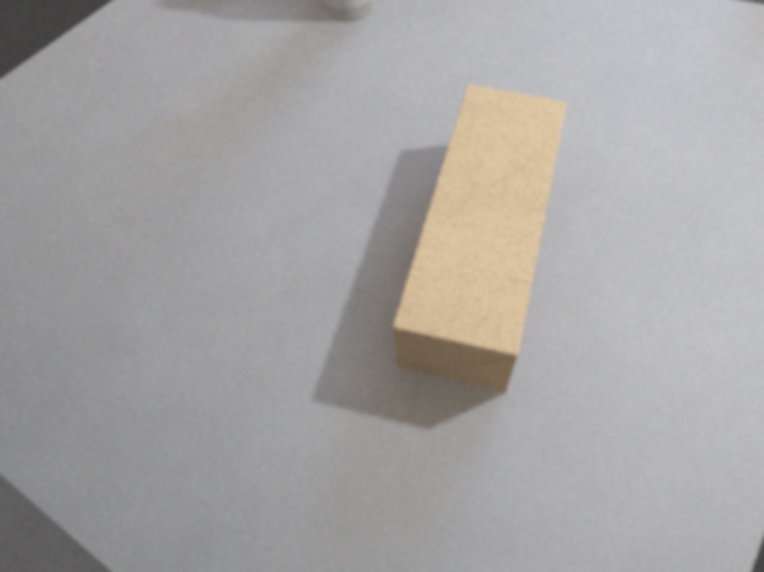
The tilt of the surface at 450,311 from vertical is 90°.
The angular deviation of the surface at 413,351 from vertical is 0°.
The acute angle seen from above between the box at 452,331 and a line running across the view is 74°.
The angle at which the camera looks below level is 61°.
